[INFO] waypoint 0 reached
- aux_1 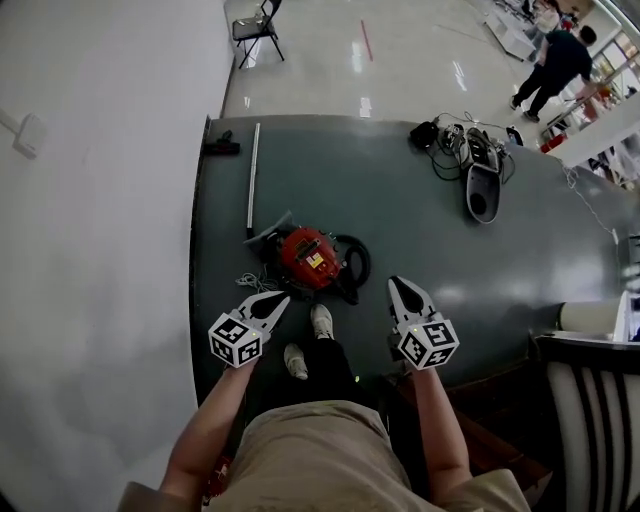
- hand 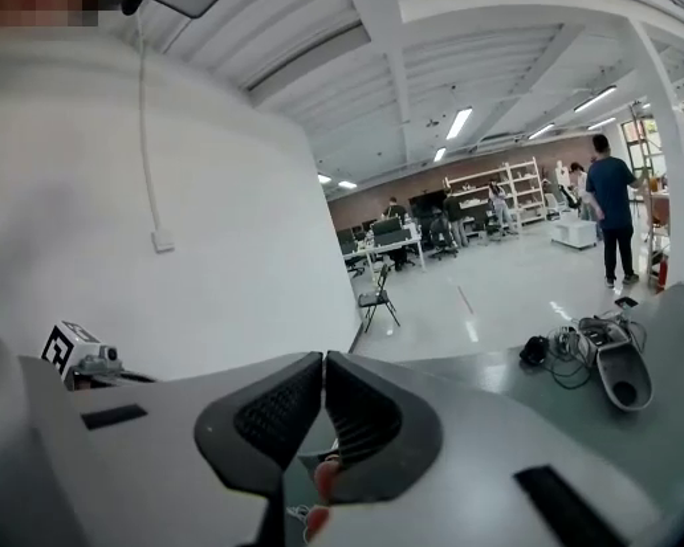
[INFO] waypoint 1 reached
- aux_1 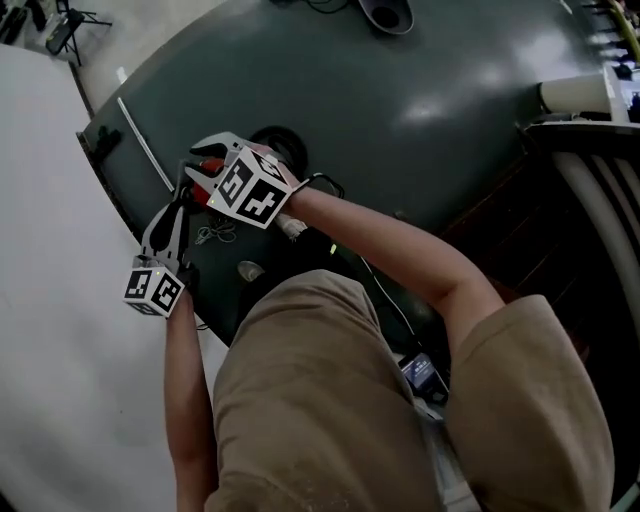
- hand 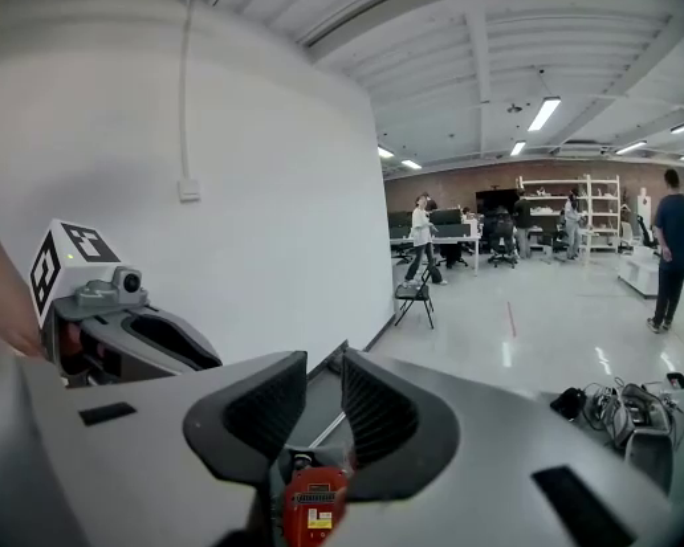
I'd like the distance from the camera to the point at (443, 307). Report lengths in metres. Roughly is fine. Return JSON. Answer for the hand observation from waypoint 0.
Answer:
{"result_m": 2.7}
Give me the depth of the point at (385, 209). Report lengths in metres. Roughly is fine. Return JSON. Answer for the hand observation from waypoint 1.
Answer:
{"result_m": 2.2}
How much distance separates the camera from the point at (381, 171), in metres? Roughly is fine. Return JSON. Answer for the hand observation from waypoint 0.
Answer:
{"result_m": 4.9}
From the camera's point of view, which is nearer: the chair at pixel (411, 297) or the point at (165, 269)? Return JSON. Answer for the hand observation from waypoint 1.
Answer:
{"result": "point at (165, 269)"}
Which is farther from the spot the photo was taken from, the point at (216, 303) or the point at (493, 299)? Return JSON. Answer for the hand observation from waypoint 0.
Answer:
{"result": "point at (493, 299)"}
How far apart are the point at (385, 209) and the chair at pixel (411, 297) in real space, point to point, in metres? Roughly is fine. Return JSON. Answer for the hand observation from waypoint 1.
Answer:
{"result_m": 1.1}
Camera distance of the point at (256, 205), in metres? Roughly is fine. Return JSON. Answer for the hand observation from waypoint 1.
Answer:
{"result_m": 1.0}
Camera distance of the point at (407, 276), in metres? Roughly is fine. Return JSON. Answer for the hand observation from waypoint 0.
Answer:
{"result_m": 4.4}
